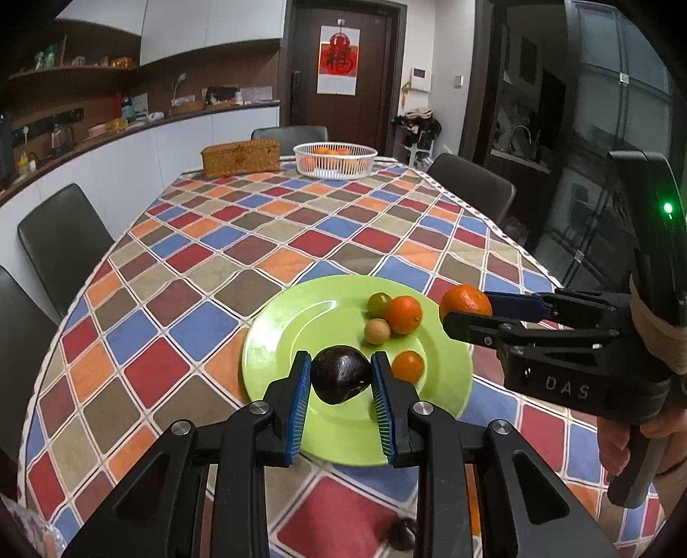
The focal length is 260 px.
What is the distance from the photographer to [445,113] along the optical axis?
5.327 ft

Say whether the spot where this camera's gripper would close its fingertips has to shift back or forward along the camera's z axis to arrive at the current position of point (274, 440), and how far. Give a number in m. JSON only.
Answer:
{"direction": "back", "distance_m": 0.065}

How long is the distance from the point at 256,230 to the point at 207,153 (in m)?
0.47

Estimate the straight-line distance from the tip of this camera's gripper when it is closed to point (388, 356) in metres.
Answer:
0.14

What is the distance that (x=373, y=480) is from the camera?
16.4 centimetres

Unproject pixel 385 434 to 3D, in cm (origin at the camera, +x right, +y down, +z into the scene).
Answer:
(1.4, 4.5, 7.4)

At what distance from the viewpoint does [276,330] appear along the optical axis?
0.845ft

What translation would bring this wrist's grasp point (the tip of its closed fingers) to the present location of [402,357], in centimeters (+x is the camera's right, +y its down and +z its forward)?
(5.5, 2.3, 9.4)

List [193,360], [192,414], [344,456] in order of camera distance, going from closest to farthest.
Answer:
1. [344,456]
2. [192,414]
3. [193,360]

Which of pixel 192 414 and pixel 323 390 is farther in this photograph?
pixel 192 414

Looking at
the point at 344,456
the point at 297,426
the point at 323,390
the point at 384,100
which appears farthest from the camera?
the point at 384,100

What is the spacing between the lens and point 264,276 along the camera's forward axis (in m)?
0.35

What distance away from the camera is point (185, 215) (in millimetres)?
504

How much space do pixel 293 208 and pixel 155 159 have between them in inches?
62.01

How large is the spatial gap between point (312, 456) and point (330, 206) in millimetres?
484

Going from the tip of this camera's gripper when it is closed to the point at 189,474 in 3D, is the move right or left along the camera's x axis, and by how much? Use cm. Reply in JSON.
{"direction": "left", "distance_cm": 4.0}

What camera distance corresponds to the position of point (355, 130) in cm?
205.0

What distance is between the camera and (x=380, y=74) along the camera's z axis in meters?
1.72

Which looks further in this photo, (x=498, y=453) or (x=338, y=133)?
(x=338, y=133)

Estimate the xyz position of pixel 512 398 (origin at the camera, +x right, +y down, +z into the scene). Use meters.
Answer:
(0.180, 0.113, 0.219)

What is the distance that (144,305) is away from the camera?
0.945 ft

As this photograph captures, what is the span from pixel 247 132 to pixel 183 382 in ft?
5.90

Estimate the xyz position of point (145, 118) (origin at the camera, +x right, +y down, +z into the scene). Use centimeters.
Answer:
(-141.6, -125.4, 119.9)

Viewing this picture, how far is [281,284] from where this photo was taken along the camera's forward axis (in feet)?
1.11

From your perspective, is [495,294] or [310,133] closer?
[495,294]

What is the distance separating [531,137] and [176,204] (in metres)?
3.28

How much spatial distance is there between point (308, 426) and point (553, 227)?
5.061 feet
